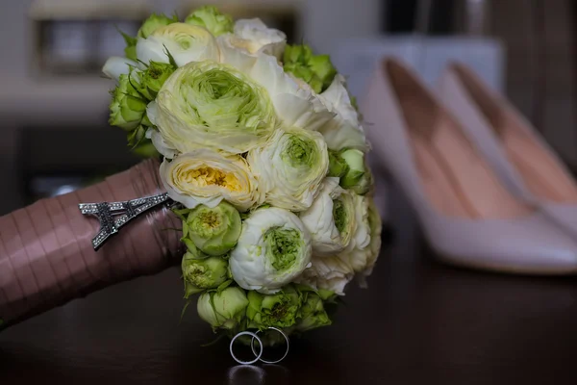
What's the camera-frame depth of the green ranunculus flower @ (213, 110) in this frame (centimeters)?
73 centimeters.

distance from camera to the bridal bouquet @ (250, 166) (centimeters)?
74 centimeters.

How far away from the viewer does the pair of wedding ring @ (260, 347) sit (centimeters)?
80 centimeters.

